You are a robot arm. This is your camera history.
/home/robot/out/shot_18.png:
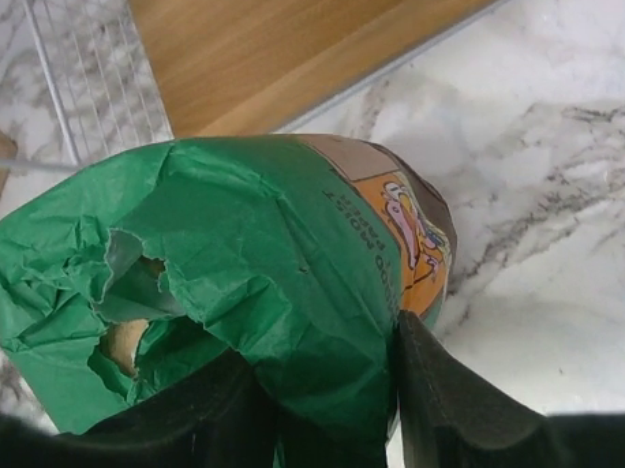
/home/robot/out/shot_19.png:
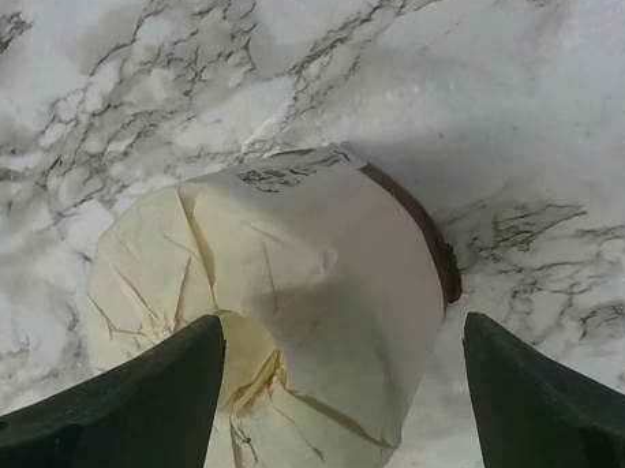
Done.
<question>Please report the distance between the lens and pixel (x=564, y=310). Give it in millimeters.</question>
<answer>233 mm.</answer>
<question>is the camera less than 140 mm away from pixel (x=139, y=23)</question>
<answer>No.</answer>
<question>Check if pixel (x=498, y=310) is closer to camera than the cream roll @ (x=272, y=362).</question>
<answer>No.</answer>
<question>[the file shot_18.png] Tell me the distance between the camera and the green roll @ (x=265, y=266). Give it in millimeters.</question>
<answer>115 mm.</answer>
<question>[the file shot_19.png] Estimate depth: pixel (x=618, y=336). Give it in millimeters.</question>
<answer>226 mm.</answer>
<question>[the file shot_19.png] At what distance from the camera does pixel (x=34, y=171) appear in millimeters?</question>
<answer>343 mm.</answer>
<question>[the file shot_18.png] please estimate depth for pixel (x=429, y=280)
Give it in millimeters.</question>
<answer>187 mm.</answer>
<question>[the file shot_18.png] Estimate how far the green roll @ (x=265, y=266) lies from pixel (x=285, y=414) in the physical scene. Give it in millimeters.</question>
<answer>36 mm.</answer>
